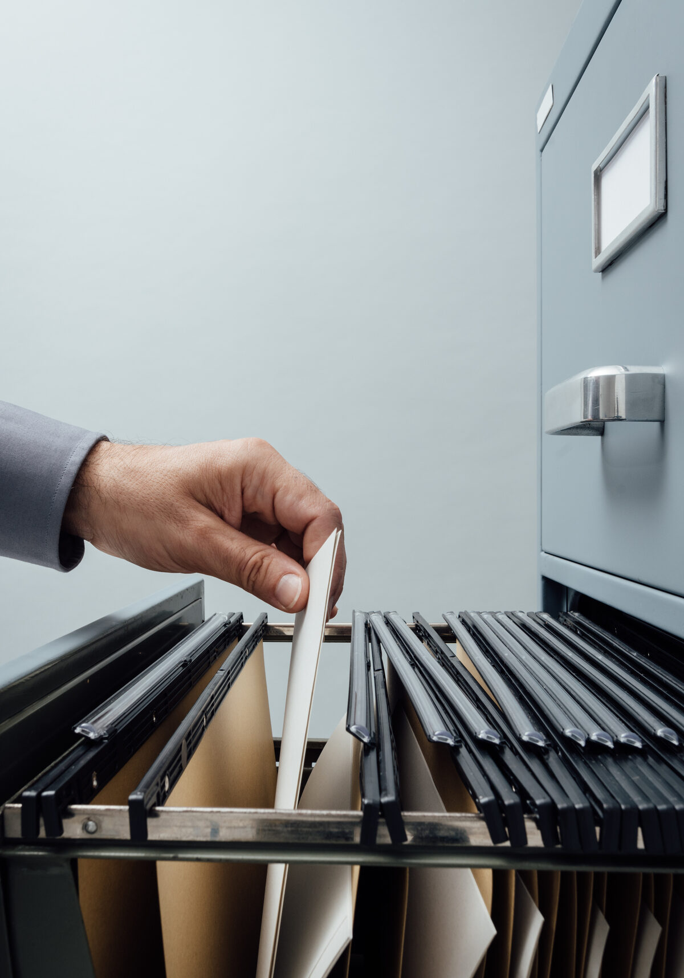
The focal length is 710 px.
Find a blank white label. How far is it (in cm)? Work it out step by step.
Location: (625, 183)
Endpoints: (602, 249), (649, 110)
Size in pixels = sqrt((649 - 602)**2 + (249 - 110)**2) = 147 px
Physical size ~ 7.7 cm
Distance = focal length * physical size / size in pixels = 710 * 7.7 / 147 = 37.2 cm
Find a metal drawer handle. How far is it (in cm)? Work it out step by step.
Location: (605, 399)
Endpoints: (544, 413), (664, 386)
Size in pixels = sqrt((664 - 544)**2 + (413 - 386)**2) = 123 px
Physical size ~ 5.9 cm
Distance = focal length * physical size / size in pixels = 710 * 5.9 / 123 = 34.1 cm
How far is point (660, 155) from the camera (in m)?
0.34
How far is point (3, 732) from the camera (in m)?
0.27
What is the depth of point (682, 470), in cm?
32.5
